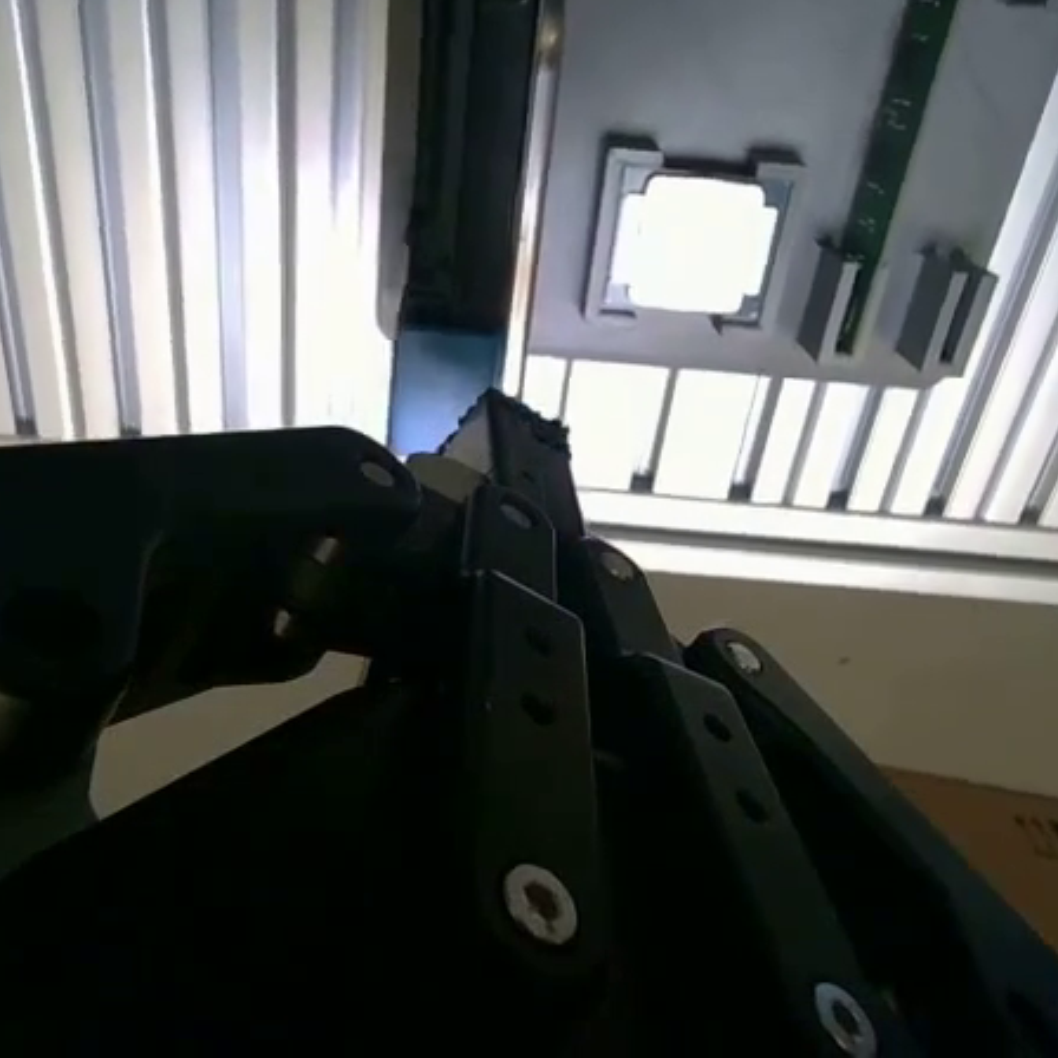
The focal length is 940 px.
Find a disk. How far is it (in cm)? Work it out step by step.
Location: (464, 159)
Edge pixels: (413, 182), (519, 189)
Apparent size = sqrt((519 - 413)^2 + (189 - 182)^2) = 106 px
Physical size ≈ 1.9 cm
Depth = focal length * physical size / apparent size = 940 * 1.9 / 106 = 16.8 cm
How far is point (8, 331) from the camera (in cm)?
35.6
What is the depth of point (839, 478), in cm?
37.5
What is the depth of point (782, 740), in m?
0.10
